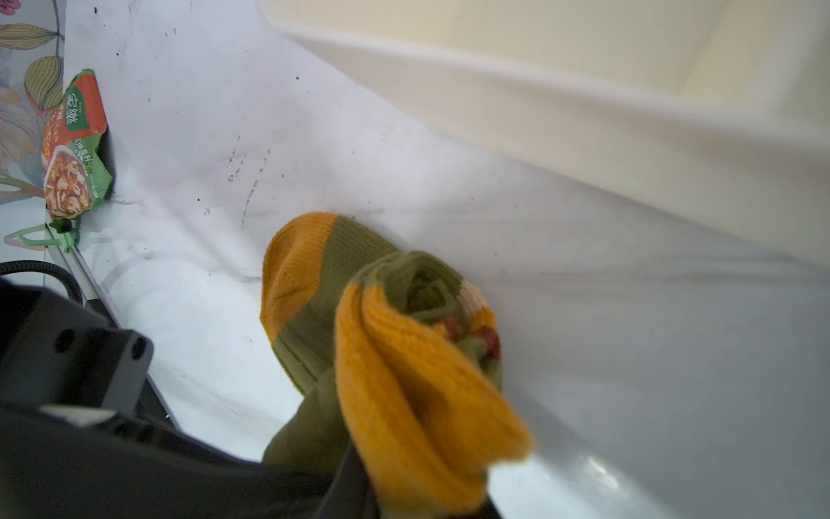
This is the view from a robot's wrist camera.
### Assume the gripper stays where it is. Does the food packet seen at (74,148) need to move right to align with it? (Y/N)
Y

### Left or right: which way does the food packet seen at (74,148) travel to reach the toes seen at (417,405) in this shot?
right

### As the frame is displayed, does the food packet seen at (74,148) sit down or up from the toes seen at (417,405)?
up

